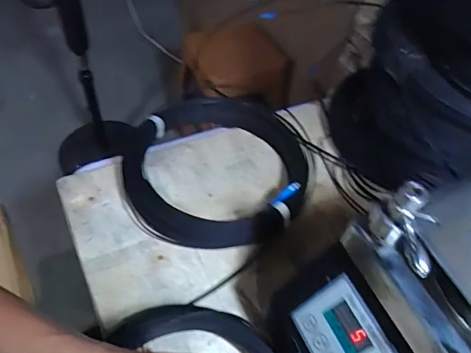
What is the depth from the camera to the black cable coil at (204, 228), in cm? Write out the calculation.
Opposite edges: (122, 173), (308, 173)
Real size across the view ≈ 31.5 cm
Size in the image = 308 - 122 = 186 px
Focal length ≈ 400 px
Distance from the camera = focal length × real size / size in the image = 400 × 31.5 / 186 = 67.7 cm
